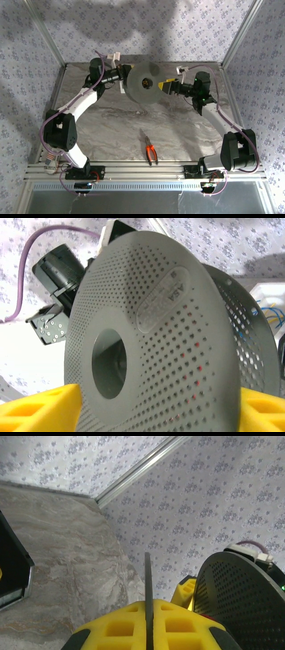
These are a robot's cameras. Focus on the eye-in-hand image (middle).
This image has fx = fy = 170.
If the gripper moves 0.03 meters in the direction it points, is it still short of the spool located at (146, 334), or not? No.
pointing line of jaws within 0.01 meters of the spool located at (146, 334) No.
